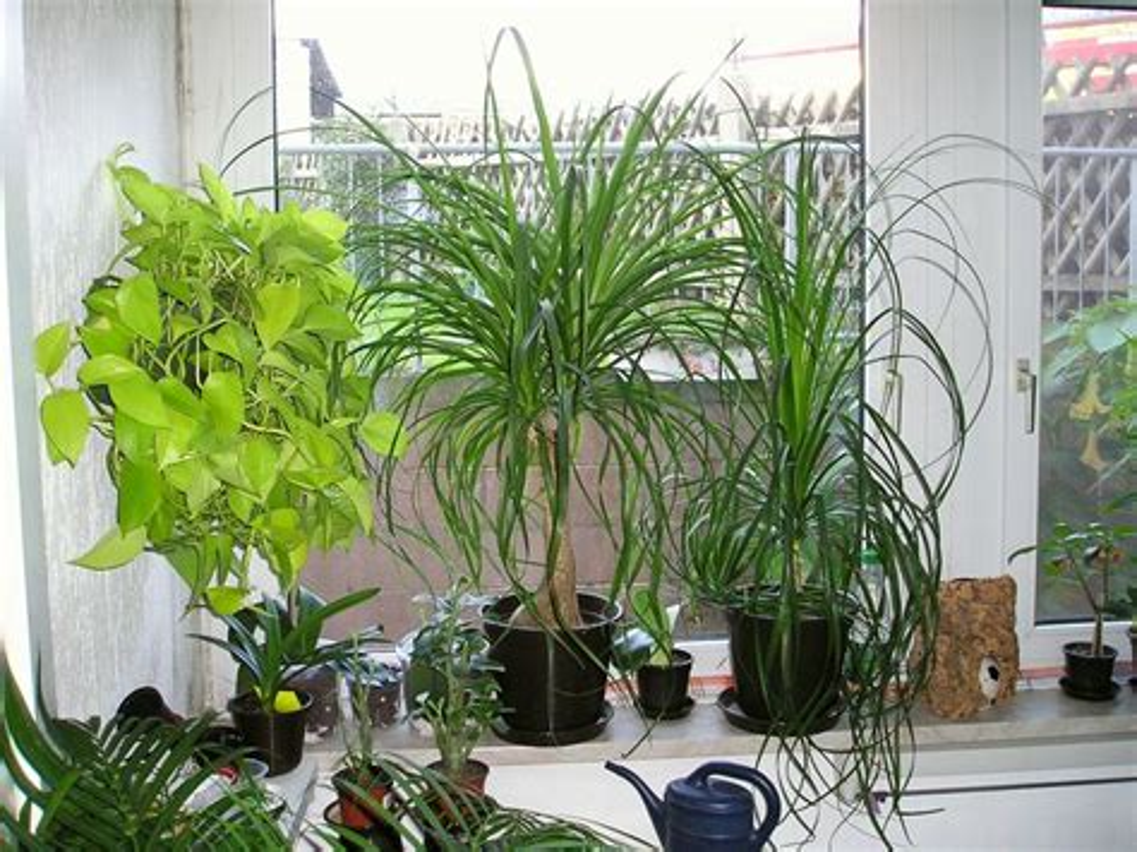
Order the spot at <253, 366> and the potted houseplant at <543, 370> by distance to the camera: which is closest?
=> It looks like the spot at <253, 366> is nearer.
How far is the cork piece from me, looking through this camera? Report lengths in m.
=> Roughly 2.91 m from the viewpoint.
Let me know whether the black plant pot with saucer at <552, 673> is farther from the camera than 1 m.
=> yes
is the plant saucer at <771, 726> more distant from the lens than the spot at <946, 320>
=> no
Estimate the camera's range to the spot at <963, 166>. Report lengths in m.
=> Approximately 3.09 m.
What distance separates the plant saucer at <771, 726> from the cork piece at <975, 649>? Report lengths in m.
=> The distance is about 0.44 m.
Give the 3D distance separating the black plant pot with saucer at <552, 673> and the potted houseplant at <543, 370>. Report lengths in m.
=> 0.46 m
